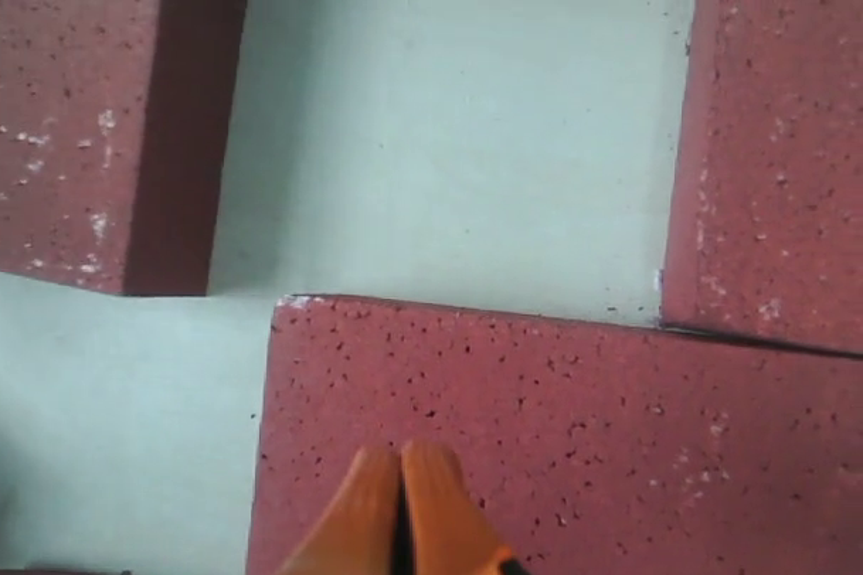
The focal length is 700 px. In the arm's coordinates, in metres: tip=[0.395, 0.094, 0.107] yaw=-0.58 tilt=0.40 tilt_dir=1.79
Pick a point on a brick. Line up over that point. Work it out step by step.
Brick: at (92, 119)
Spot straight below the gripper: (478, 405)
Gap right in the picture: about -0.126 m
Gap up in the picture: about 0.081 m
Picture right, in the arm's axes = (cos(yaw), sin(yaw)) = (cos(-0.58), sin(-0.58)) = (0.836, -0.548)
Picture up, in the arm's axes = (-sin(yaw), cos(yaw)) = (0.548, 0.836)
Move = gap right * picture right + gap up * picture up = -0.126 * (0.836, -0.548) + 0.081 * (0.548, 0.836) = (-0.061, 0.137) m
New position = tip + move = (0.395, 0.094) + (-0.061, 0.137) = (0.334, 0.231) m
Distance to move = sqrt((-0.061)^2 + 0.137^2) = 0.150 m
Lined up before the move (within 0.02 m)? 0.150 >= 0.02, so no
